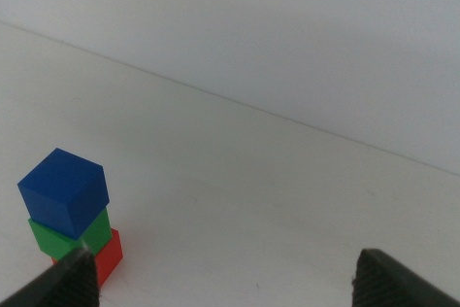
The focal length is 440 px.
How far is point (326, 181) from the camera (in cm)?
58.6
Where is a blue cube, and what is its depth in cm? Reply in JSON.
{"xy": [63, 189], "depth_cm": 37.6}
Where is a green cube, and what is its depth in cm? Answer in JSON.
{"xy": [56, 244], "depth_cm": 41.8}
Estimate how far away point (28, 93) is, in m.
0.689
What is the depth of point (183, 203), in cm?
55.2
